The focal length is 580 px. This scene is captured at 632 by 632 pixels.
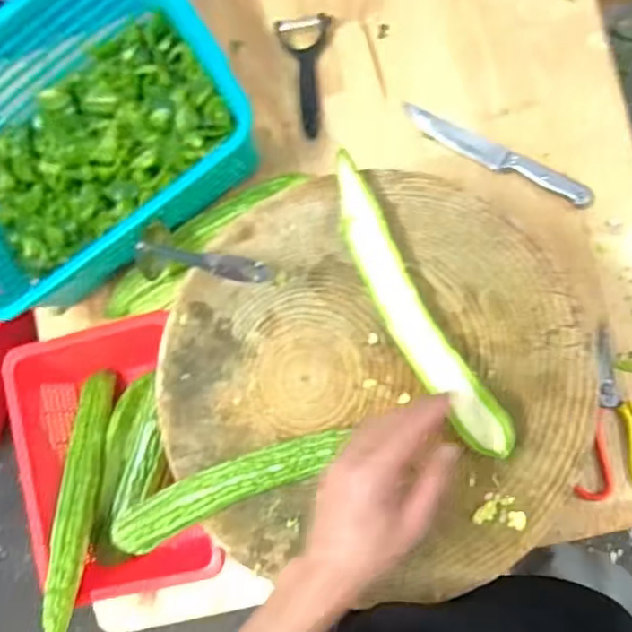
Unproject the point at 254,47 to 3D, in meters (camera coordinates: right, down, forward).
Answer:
(-0.065, -0.327, 0.811)

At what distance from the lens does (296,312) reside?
581 mm

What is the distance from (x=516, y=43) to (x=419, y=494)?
56.8 centimetres

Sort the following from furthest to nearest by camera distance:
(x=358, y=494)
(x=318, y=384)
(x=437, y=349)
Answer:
1. (x=318, y=384)
2. (x=437, y=349)
3. (x=358, y=494)

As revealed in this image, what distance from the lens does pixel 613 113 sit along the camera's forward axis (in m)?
0.65

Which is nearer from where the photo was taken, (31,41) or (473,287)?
(473,287)

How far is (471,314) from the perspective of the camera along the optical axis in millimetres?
524

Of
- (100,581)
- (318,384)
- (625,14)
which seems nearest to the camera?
(318,384)

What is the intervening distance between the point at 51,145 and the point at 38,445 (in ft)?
1.24

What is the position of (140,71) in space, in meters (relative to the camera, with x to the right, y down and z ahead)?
(-0.201, -0.287, 0.812)

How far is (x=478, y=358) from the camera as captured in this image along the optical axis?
1.695 feet

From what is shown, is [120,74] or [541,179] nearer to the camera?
[541,179]

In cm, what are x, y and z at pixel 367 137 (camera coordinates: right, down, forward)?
(7.2, -21.3, 75.1)

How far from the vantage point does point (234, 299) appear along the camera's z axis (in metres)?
0.59

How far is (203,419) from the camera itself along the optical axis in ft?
1.95

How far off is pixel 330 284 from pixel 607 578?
45.7 cm

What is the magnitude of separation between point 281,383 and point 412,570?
0.22m

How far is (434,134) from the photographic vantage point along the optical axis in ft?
2.38

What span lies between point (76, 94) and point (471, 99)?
1.632ft

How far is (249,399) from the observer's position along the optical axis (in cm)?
58.3

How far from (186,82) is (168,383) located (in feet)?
1.32

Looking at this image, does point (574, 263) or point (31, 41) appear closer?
point (574, 263)

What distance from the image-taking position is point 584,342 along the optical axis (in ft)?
1.57
